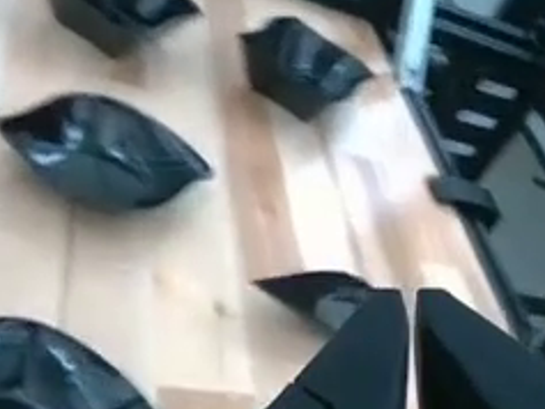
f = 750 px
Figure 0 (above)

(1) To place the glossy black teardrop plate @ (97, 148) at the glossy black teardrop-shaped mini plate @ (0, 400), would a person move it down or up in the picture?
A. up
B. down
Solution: B
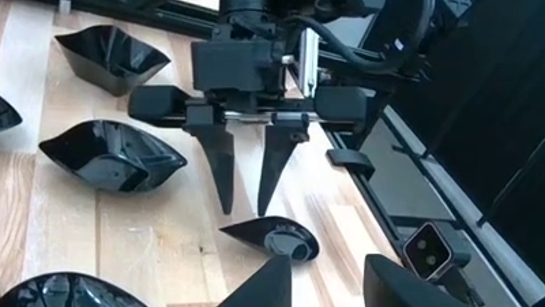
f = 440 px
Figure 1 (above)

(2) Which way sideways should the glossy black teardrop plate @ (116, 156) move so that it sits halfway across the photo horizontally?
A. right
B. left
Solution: A
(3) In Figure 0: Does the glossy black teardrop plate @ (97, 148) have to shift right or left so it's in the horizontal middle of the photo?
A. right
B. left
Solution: A
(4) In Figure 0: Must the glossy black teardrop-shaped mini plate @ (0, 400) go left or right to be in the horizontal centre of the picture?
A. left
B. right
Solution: B
